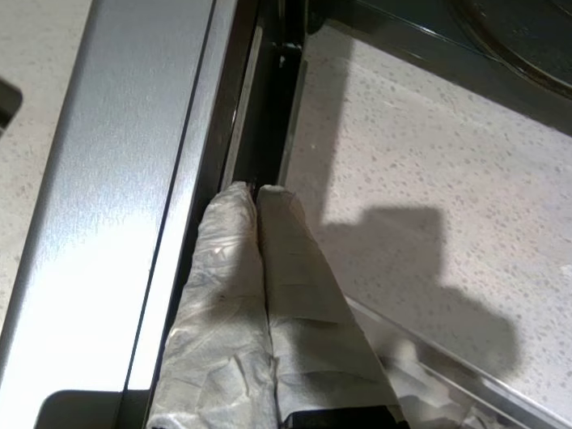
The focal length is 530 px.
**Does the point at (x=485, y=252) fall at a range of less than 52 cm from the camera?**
Yes

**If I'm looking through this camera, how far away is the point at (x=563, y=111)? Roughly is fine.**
38 cm

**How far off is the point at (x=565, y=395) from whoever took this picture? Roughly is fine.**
37 cm

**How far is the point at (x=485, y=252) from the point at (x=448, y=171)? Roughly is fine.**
6 cm

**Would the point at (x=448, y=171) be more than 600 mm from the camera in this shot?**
No

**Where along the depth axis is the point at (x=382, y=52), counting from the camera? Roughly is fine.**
42 cm

